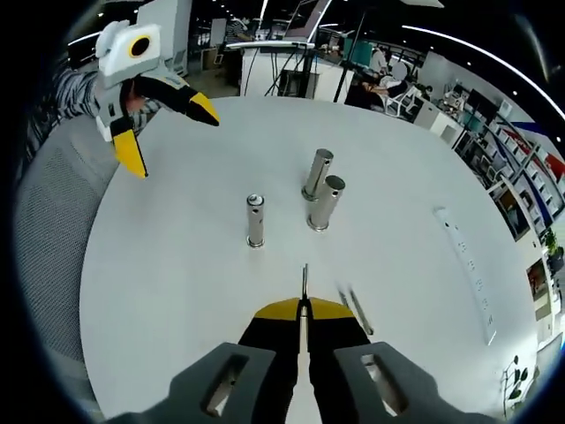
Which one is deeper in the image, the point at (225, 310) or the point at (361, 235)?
point at (361, 235)

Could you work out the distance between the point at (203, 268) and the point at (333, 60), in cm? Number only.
272.0

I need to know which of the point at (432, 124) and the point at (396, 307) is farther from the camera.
point at (432, 124)

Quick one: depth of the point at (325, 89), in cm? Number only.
165.6

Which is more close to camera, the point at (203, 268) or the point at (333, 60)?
point at (203, 268)

